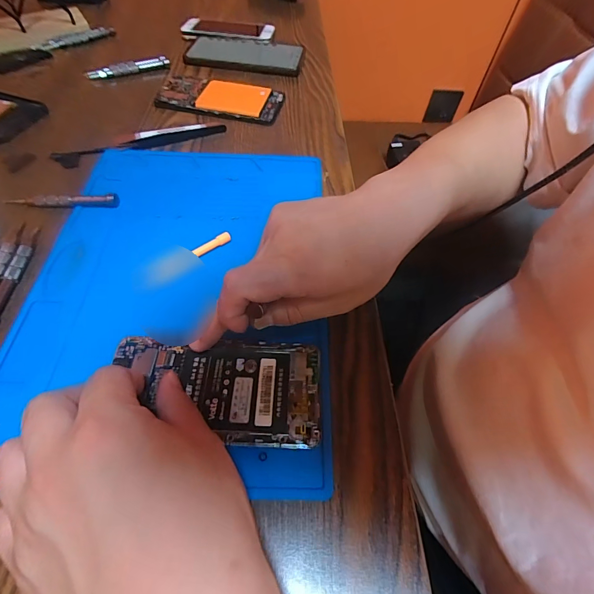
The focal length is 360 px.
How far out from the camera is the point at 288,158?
389 mm

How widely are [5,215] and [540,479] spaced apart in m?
0.479

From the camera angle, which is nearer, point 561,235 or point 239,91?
point 561,235

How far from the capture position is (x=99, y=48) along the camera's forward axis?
536 mm

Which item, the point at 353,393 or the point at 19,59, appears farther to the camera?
the point at 19,59

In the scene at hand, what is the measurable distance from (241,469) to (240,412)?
0.033 meters

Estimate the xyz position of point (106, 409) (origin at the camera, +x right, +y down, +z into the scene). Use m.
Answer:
(-0.083, 0.049, 0.157)

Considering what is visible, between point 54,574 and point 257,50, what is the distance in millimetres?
614

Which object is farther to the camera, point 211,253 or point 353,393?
point 211,253

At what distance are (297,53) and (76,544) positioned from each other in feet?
1.939

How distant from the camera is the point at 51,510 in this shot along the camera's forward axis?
0.141m

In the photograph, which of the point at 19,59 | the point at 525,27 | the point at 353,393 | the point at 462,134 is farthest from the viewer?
the point at 525,27

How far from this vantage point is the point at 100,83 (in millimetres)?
476

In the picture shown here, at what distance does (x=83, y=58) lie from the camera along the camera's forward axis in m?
0.513

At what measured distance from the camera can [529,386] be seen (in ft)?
0.889

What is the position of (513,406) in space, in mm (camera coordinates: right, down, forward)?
(165, 84, 276)

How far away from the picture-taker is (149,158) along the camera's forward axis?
380 mm

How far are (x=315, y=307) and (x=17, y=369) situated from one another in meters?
0.208

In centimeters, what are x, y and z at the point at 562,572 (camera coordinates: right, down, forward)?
(15.4, 16.0, 21.0)

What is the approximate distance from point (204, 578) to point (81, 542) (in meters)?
0.048

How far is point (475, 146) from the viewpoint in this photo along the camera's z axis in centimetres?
30.5

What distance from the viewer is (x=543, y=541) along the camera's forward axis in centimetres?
22.7

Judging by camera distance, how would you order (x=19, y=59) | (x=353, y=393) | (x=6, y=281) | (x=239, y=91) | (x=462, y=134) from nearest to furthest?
(x=353, y=393), (x=6, y=281), (x=462, y=134), (x=239, y=91), (x=19, y=59)
